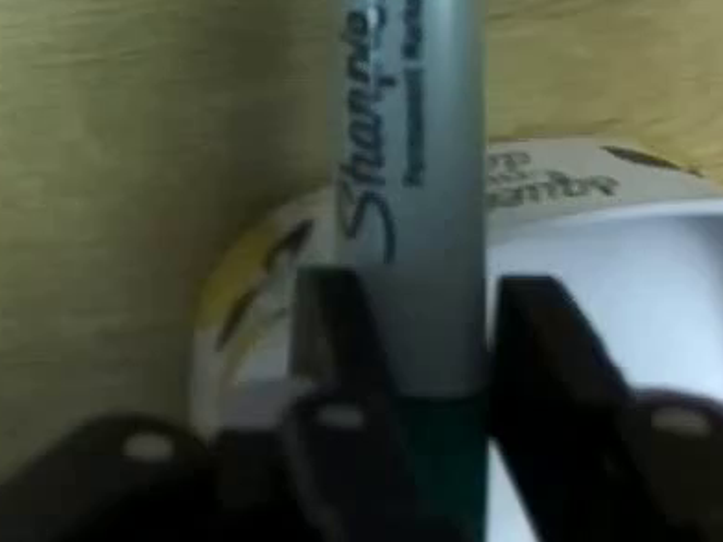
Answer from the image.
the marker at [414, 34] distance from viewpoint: 166 millimetres
